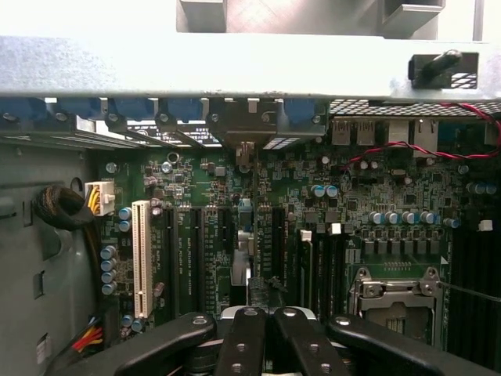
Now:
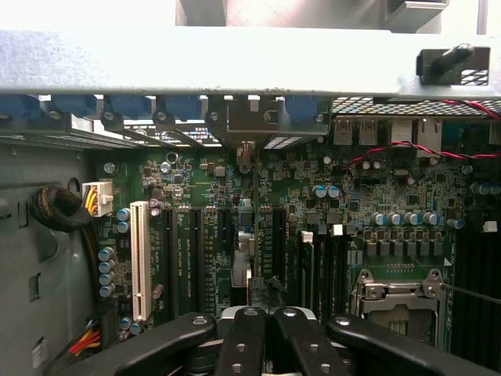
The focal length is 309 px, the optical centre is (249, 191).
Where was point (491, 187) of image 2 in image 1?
[487, 187]
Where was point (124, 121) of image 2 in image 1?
[127, 122]
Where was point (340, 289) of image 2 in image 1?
[338, 287]
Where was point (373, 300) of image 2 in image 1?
[370, 298]
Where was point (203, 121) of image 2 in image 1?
[204, 121]
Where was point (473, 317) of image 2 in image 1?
[470, 315]
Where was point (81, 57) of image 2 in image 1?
[88, 62]
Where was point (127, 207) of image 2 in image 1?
[129, 206]
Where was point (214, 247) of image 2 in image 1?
[214, 246]
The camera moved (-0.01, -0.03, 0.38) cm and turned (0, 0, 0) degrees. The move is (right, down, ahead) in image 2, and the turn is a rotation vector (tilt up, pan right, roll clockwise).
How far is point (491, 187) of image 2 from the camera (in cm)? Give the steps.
In image 1: (487, 187)
Lens distortion: small
Without the rotation = (487, 187) rotated by (0, 0, 0) degrees = (487, 187)
Disparity in x = 487 - 491 = -4 px, too small to triangulate
Depth ≈ 23.4 cm
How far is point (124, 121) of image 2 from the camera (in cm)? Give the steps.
In image 1: (127, 122)
Lens distortion: small
Without the rotation = (127, 122) rotated by (0, 0, 0) degrees = (127, 122)
Disparity in x = 127 - 124 = 3 px, too small to triangulate
Depth ≈ 12.3 cm
